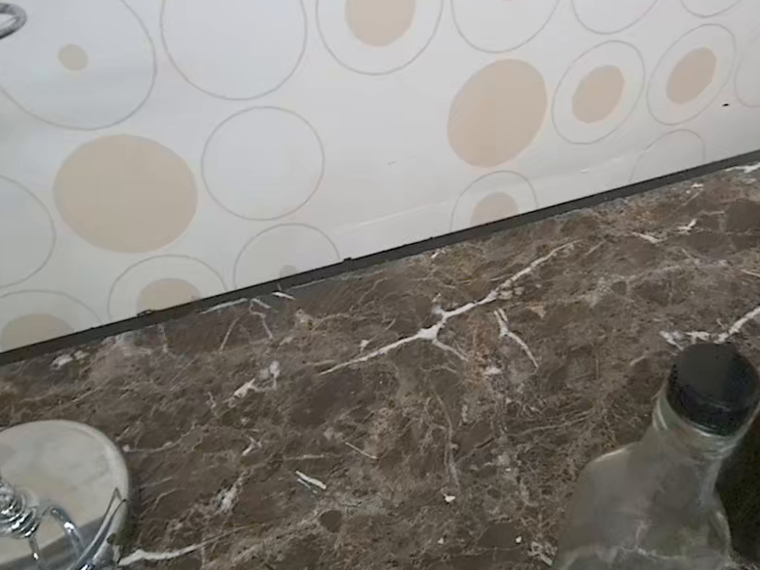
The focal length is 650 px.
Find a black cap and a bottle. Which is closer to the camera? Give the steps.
Black cap: at (712, 387), depth ≈ 20.8 cm
Bottle: at (641, 552), depth ≈ 25.8 cm
Depths: 20.8 < 25.8
Closer to the camera: black cap
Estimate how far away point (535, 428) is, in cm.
51.4
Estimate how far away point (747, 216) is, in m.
0.686
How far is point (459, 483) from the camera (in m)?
0.481
